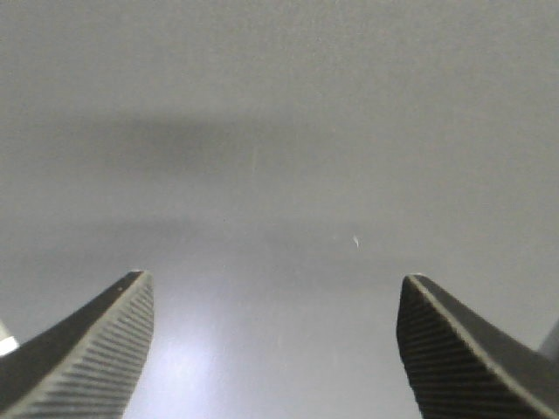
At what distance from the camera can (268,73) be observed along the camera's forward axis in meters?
0.21

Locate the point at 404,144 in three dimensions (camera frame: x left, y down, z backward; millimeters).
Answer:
(-66, -27, -225)

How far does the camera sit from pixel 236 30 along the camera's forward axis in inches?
7.99

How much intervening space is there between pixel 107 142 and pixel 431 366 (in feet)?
0.63

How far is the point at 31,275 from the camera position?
269 mm

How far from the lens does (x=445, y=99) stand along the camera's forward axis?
216 millimetres

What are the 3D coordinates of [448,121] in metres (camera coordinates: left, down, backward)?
(-0.087, -0.038, -0.221)

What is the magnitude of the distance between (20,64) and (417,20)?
19.2cm

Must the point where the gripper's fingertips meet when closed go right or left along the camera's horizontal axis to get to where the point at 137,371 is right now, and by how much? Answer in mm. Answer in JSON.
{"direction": "left", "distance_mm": 35}

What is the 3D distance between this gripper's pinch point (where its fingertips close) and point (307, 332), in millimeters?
189

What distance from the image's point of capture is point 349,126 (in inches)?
8.72

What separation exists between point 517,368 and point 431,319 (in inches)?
0.99

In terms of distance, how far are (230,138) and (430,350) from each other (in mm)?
154

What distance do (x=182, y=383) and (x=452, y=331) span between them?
0.974ft

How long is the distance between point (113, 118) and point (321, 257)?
14.0 cm

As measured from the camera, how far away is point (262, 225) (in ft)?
0.81

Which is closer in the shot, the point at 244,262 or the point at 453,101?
the point at 453,101

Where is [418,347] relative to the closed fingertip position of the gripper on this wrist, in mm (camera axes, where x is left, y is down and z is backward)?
(-34, 7, 14)

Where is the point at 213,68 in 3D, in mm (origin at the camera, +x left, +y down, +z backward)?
(32, -62, -211)

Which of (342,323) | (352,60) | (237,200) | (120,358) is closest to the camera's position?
(120,358)

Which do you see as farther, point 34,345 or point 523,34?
point 523,34

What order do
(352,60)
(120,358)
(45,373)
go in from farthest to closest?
(352,60) → (120,358) → (45,373)

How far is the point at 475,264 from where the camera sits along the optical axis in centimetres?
26.0

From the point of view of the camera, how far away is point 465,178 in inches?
9.32

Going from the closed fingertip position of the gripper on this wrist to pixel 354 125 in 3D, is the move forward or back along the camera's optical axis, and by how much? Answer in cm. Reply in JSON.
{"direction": "forward", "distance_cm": 10.1}

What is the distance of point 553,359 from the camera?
0.31m

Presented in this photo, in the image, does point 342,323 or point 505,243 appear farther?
point 342,323
